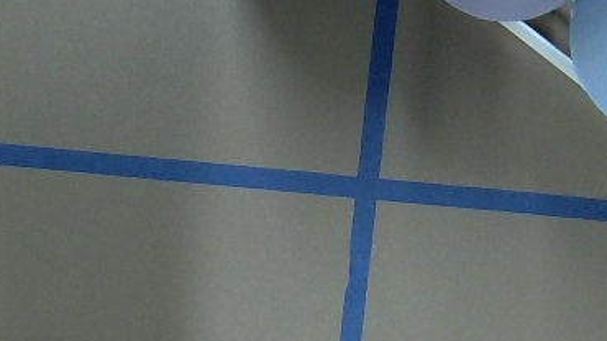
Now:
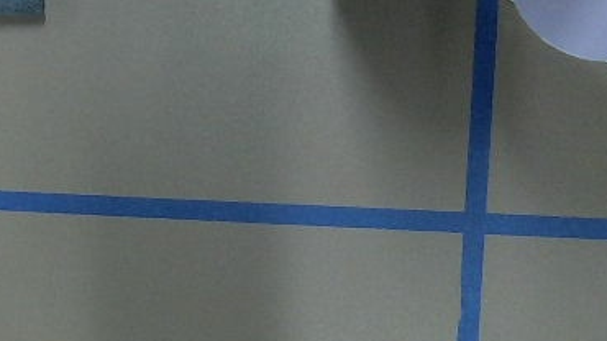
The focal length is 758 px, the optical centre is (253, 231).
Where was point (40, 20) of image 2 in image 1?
out of view
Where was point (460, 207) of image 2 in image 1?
[353, 171]
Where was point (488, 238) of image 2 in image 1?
[379, 204]
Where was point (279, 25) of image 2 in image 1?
out of view
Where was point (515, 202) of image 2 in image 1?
[409, 169]
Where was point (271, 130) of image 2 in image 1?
[162, 80]
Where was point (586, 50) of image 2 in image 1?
[481, 9]
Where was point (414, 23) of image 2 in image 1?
out of view
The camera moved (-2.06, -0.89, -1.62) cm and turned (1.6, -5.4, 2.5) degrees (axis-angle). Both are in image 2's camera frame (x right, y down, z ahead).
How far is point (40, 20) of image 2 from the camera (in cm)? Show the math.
Match in image 1: out of view, so can't triangulate
Estimated depth ~ 38.2 cm
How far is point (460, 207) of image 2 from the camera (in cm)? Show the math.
Match in image 1: (353, 171)
Lens distortion: small
Without the rotation = (353, 171) rotated by (-1.6, 5.4, -2.5) degrees = (424, 185)
Disparity in x = 424 - 460 = -36 px
Pixels from centre = 424 - 253 = 171 px
Depth = (focal length * move right - pixels from centre * move ahead) / disparity = (758 * (-2.06) - 171 * (-1.62)) / (-36) = (-1561.48 - (-277.02)) / (-36) = -1284.46 / (-36) = 35.7 cm
